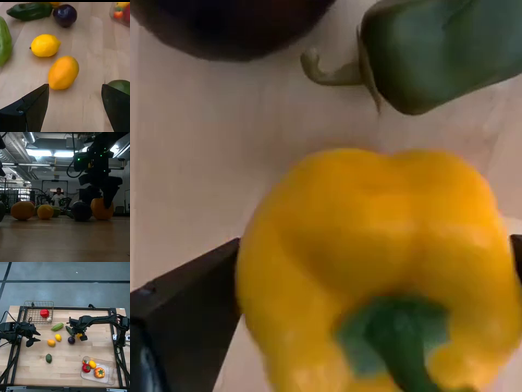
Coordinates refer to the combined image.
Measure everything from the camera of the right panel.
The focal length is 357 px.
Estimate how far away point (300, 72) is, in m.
0.132
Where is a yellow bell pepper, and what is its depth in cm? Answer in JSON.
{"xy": [381, 256], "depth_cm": 7.6}
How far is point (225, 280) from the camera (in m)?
0.091
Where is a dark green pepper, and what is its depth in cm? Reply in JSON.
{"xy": [493, 44], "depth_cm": 9.7}
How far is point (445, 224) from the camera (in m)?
0.077
